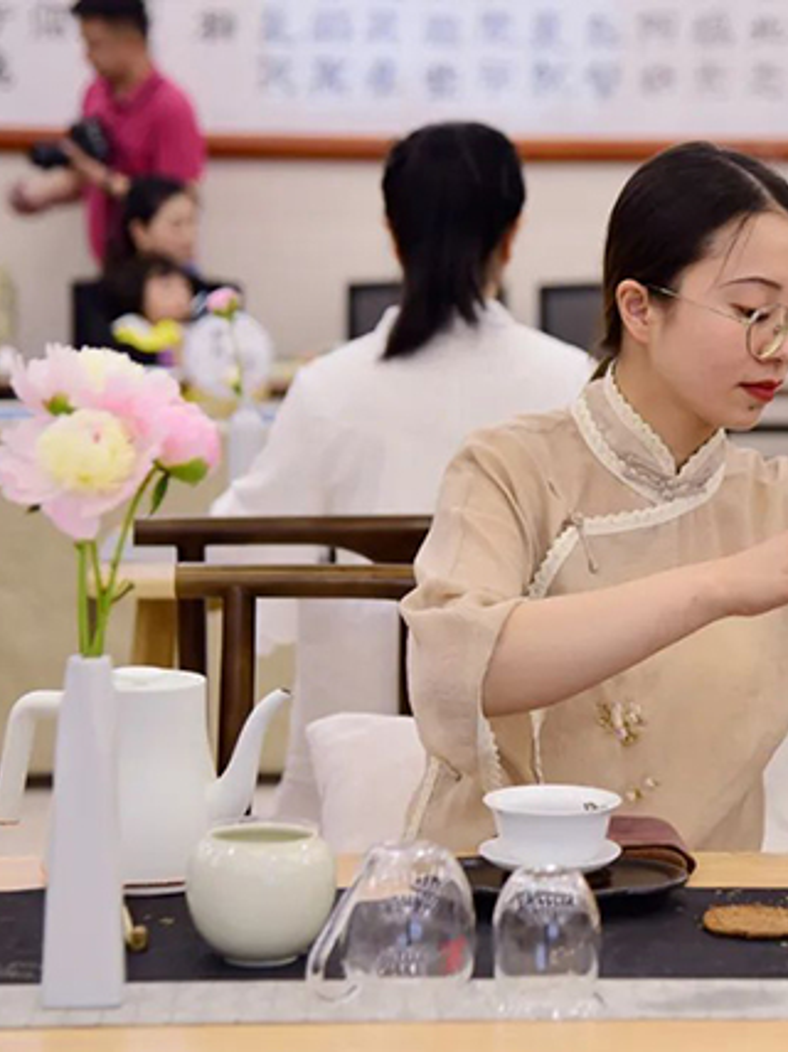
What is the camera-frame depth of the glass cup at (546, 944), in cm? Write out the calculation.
Opposite edges: (546, 869), (546, 1018)
Real span across the view ≈ 9.3 cm
Span in pixels = 1018 - 869 = 149 px
Focal length ≈ 3310 px
Distance = focal length × real span / span in pixels = 3310 × 9.3 / 149 = 206.6 cm
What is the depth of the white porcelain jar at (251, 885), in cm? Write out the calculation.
Opposite edges: (184, 890), (337, 890)
Real span across the view ≈ 9.9 cm
Span in pixels = 337 - 184 = 153 px
Distance = focal length × real span / span in pixels = 3310 × 9.9 / 153 = 214.2 cm
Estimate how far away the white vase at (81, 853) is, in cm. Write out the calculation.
Opposite edges: (83, 657), (81, 1009)
Real span across the view ≈ 22.2 cm
Span in pixels = √((83 - 81)² + (1009 - 657)²) = 352 px
Distance = focal length × real span / span in pixels = 3310 × 22.2 / 352 = 208.8 cm
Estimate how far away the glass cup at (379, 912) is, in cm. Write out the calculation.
Opposite edges: (308, 954), (475, 954)
Real span across the view ≈ 10.5 cm
Span in pixels = 475 - 308 = 167 px
Distance = focal length × real span / span in pixels = 3310 × 10.5 / 167 = 208.1 cm
